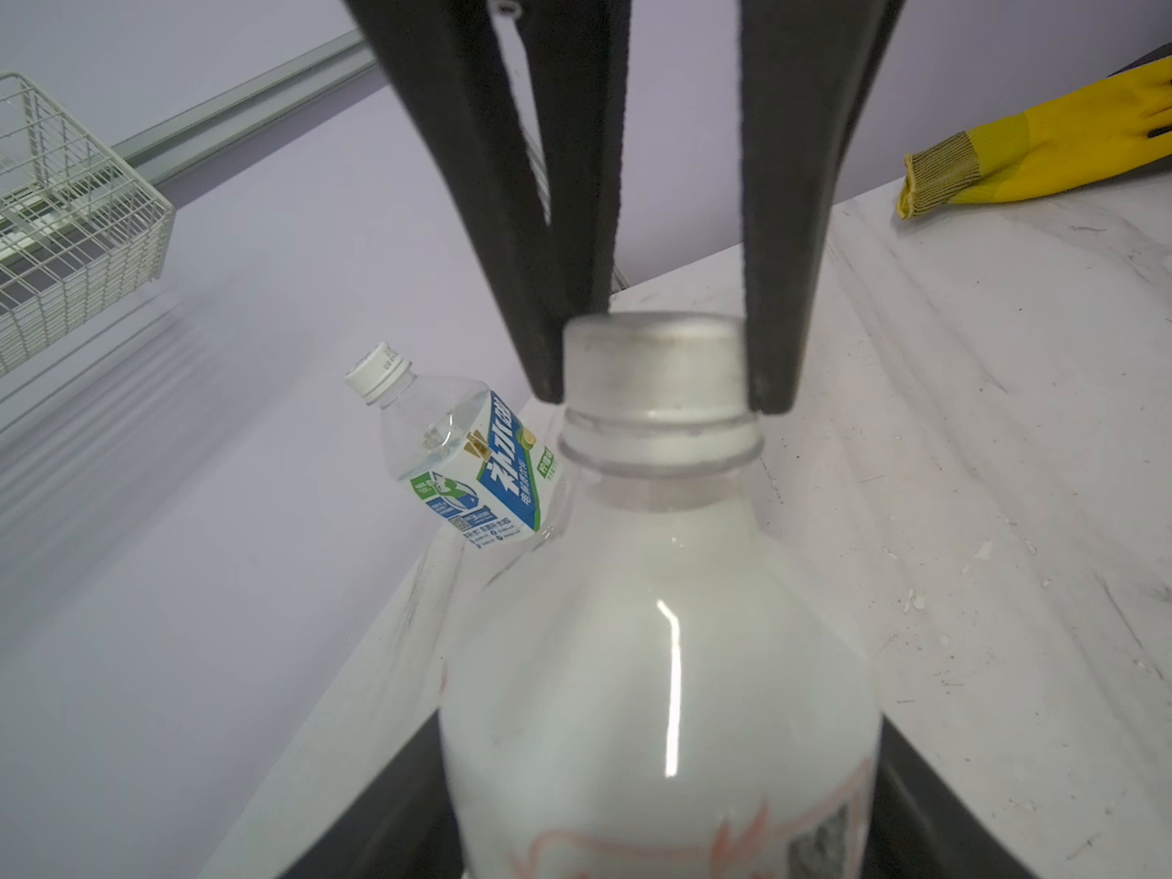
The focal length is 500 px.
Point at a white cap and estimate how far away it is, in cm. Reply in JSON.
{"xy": [378, 370], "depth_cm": 27.0}
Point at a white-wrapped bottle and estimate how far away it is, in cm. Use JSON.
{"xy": [652, 648], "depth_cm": 6.5}
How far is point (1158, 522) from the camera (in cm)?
19.4
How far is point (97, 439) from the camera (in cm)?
39.3
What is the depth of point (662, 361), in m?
0.07
